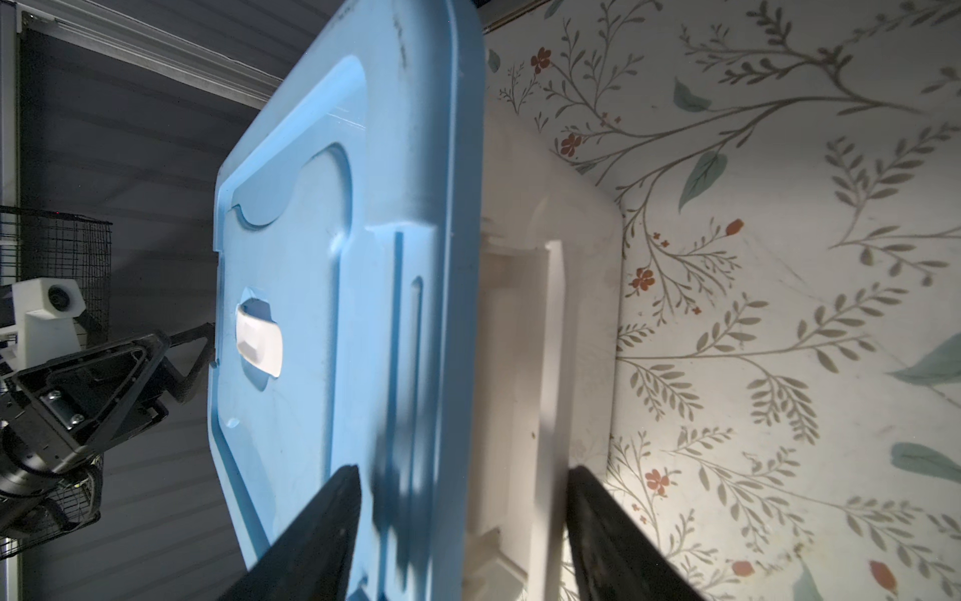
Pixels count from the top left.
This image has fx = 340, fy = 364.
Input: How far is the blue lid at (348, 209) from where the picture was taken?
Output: Looks like 4.4 inches.
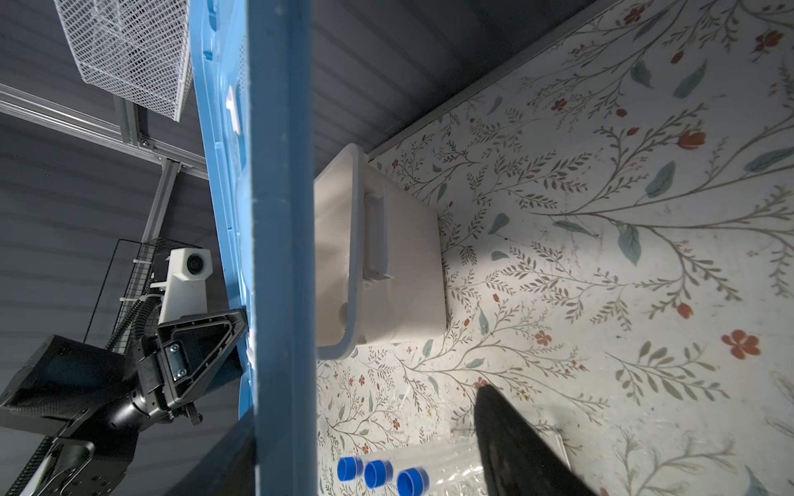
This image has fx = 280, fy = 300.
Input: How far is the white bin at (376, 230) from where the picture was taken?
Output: Looks like 12.6 inches.
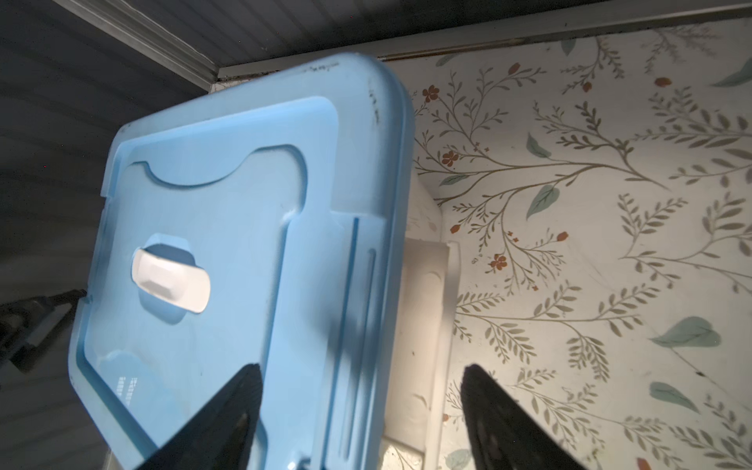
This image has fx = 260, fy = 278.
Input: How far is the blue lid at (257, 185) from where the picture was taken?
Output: Looks like 5.6 inches.
